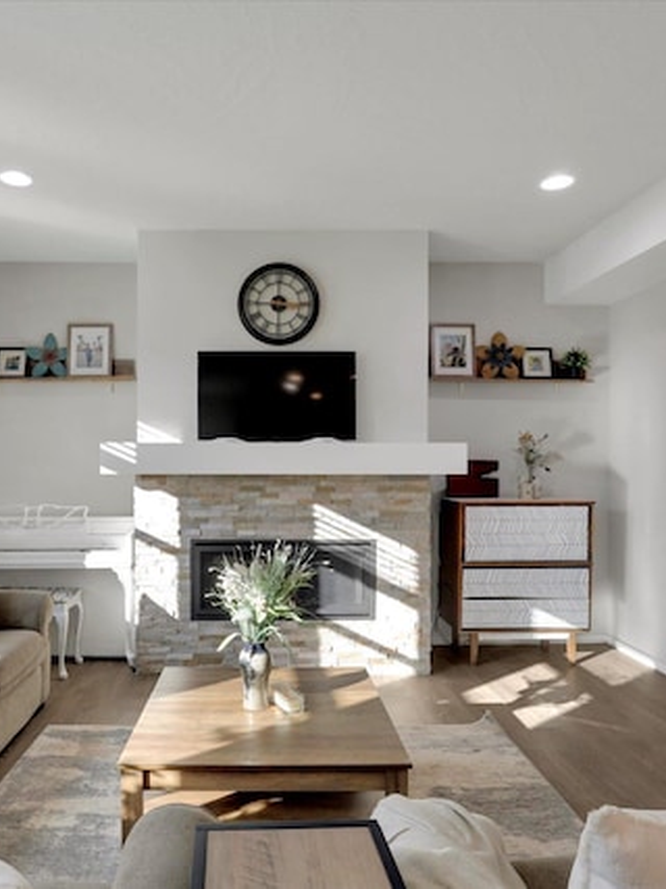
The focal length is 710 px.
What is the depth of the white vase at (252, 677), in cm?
268.2
